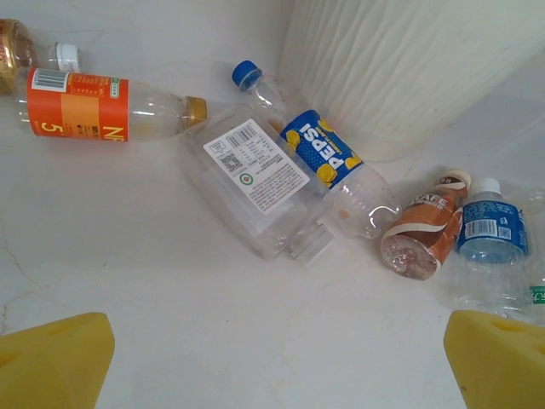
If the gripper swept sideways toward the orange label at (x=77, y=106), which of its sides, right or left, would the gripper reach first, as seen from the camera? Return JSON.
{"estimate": "right"}
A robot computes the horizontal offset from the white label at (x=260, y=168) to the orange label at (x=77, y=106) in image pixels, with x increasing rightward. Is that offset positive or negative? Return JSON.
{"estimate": "negative"}
